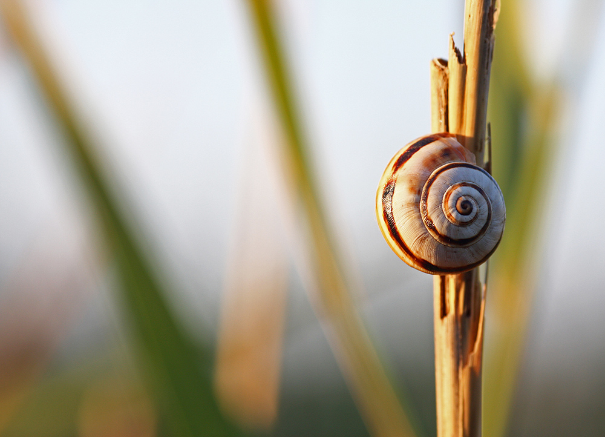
**The surface at (485, 0) is how far from the camera? Use a full sentence.**
Along the camera's viewing axis, the surface at (485, 0) is 5.1 centimeters out.

**Find the distance between the snail shell and the camera. Use a full sentence.**
The camera is separated from the snail shell by 6.3 centimeters.

**Distance to the surface at (506, 85) exceeds distance to the surface at (436, 263) by how much? Use a full sentence.**
The surface at (506, 85) sits deeper in the scene than the surface at (436, 263), by 2.2 centimeters.

**Check whether the distance from the camera to the surface at (516, 220) is below 17 centimeters.**
yes

